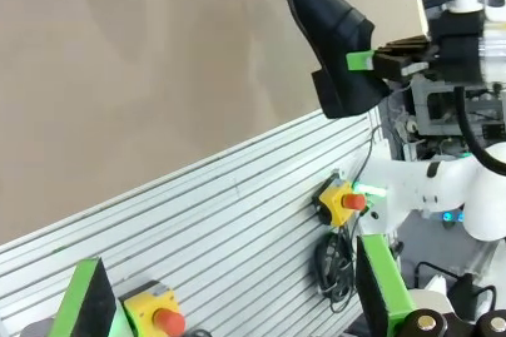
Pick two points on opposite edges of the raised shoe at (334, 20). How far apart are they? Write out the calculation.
Actual size ≈ 8.8 cm
Opposite edges: (300, 31), (360, 12)
Size in the image = √((360 − 300)² + (31 − 12)²) = 63 px
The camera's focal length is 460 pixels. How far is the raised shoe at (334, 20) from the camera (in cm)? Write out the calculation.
Distance = focal length × actual size ÷ size in the image = 460 × 8.8 ÷ 63 = 64.3 cm
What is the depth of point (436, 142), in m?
2.813
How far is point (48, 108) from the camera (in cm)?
47.6
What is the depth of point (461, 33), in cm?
46.5
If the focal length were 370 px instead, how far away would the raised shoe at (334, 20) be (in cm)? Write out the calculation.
Distance = focal length × actual size ÷ size in the image = 370 × 8.8 ÷ 63 = 51.7 cm
